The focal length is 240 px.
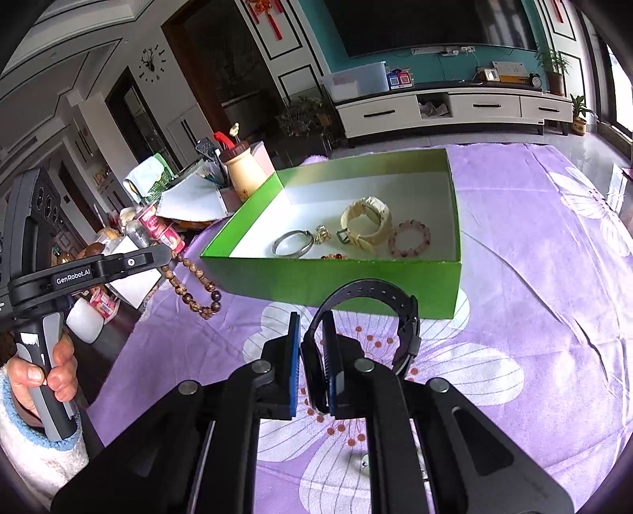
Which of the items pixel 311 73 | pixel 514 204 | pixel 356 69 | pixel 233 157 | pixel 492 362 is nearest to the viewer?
pixel 492 362

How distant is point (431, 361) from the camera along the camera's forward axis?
6.58 inches

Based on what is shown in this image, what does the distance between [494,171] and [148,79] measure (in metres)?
3.422

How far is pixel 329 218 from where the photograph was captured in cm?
36.2

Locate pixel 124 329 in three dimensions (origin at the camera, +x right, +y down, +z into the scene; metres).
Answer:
(-0.385, 0.148, 0.368)

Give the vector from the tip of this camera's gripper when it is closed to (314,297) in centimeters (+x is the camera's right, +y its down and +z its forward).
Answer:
(0.0, 0.3, 10.7)

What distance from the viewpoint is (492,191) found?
10.85 inches

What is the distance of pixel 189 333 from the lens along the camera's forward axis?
290 mm

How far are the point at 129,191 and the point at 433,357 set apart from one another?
2.311 feet

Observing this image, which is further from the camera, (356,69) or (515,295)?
(356,69)

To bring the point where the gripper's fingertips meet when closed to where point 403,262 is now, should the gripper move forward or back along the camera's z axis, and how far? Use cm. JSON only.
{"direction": "forward", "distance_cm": 2.8}

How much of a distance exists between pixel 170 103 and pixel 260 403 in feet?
10.519

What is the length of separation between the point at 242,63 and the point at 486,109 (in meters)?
3.570

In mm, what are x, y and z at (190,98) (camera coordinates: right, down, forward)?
(-1356, -1746, 2009)

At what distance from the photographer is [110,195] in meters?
2.868

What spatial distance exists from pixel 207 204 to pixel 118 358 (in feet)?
1.183

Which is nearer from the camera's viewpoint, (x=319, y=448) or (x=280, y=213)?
(x=319, y=448)

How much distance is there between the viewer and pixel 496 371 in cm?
13.4

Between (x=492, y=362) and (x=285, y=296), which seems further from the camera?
(x=285, y=296)

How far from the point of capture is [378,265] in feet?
0.549

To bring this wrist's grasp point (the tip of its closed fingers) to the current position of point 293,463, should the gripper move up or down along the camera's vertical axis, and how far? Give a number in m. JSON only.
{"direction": "down", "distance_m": 0.127}

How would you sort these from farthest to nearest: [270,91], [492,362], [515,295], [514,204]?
[270,91]
[514,204]
[515,295]
[492,362]

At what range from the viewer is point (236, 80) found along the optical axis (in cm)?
309.1

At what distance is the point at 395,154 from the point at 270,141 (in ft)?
10.347

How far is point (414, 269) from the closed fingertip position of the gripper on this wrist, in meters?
0.079

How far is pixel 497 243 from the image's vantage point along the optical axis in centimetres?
21.6

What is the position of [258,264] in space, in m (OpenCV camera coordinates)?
(-0.052, 0.007, 0.229)
